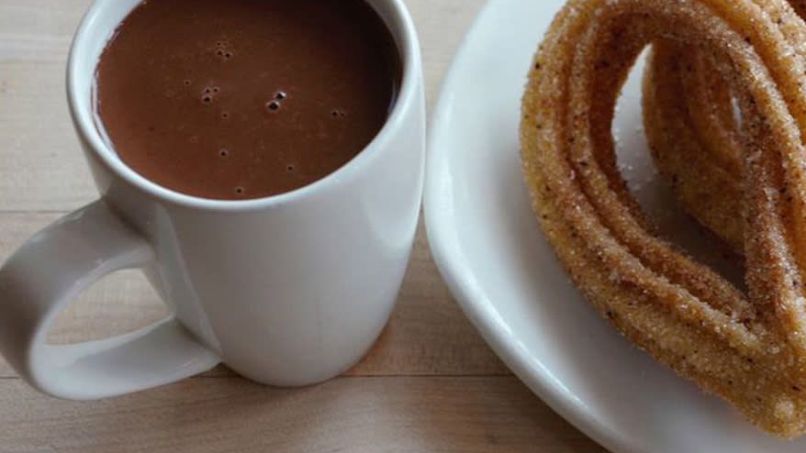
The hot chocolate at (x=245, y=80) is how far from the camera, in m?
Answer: 0.399 m
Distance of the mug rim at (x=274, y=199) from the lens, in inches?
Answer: 14.9 in
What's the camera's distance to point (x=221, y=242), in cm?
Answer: 38.5 cm
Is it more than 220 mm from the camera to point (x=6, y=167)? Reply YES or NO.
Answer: YES
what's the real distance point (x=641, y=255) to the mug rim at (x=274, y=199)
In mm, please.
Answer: 103 mm
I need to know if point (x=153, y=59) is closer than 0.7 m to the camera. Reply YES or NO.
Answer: YES
